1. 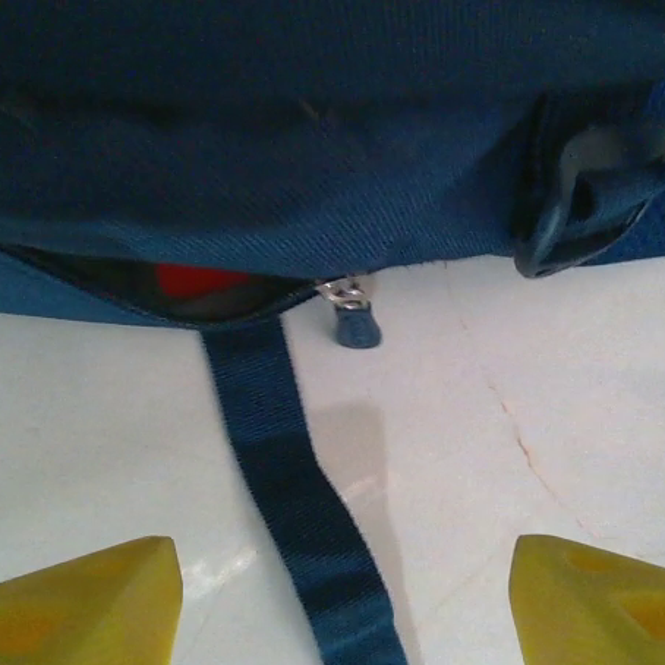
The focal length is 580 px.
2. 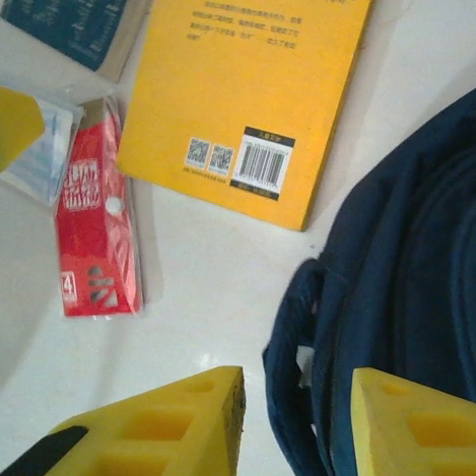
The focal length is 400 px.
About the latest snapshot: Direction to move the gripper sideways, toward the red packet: left.
